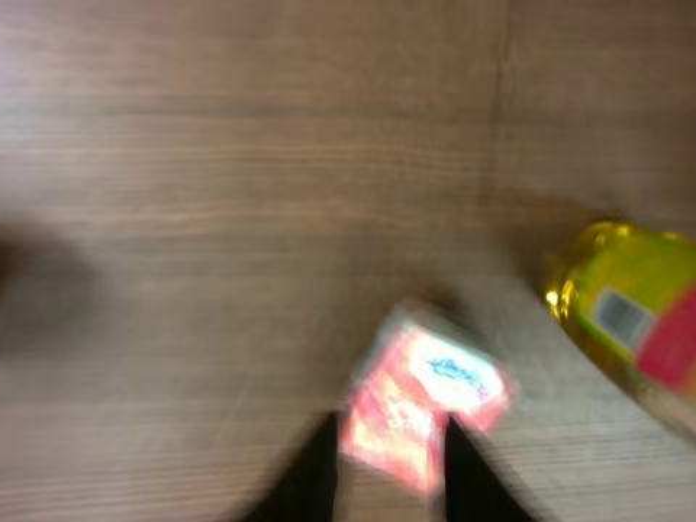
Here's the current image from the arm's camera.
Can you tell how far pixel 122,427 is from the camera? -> approximately 23.8 cm
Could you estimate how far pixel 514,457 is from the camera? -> approximately 25.0 cm
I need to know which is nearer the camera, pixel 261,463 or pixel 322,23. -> pixel 322,23
